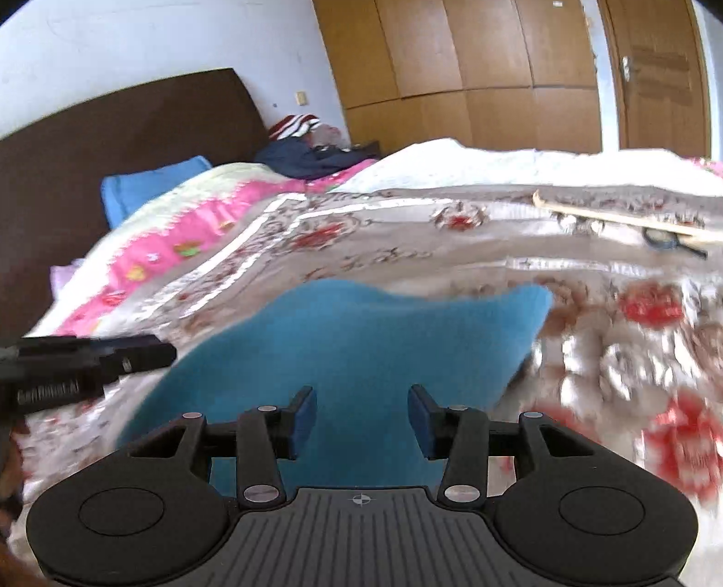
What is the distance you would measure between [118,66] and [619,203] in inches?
60.05

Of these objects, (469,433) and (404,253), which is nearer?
(469,433)

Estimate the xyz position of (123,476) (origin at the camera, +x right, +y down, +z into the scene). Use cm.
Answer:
(-4.9, 3.7, 5.0)

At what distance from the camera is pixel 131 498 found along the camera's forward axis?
44mm

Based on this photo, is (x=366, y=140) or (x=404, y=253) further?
(x=366, y=140)

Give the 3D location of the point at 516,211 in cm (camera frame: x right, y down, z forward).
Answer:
(27.1, -14.5, 54.4)

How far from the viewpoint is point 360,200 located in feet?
2.27

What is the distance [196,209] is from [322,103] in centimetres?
159.2

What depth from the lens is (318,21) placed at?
1.80 m

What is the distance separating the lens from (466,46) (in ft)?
5.20

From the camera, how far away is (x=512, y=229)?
20.04 inches

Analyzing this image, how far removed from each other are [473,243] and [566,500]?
0.48 m

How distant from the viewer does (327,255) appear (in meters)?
0.57

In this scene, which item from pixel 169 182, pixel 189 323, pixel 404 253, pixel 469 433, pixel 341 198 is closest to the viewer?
pixel 469 433

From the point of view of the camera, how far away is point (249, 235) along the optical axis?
757mm

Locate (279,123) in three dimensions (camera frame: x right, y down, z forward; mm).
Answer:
(-411, -866, 1547)

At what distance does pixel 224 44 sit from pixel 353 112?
3.685 feet

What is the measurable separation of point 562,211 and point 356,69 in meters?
2.02

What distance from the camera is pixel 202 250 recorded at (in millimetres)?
710

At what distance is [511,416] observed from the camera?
23.0 centimetres

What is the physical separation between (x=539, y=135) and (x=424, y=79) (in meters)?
0.79

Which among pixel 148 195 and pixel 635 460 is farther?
pixel 148 195

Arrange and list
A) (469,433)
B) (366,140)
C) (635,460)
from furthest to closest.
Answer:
1. (366,140)
2. (635,460)
3. (469,433)
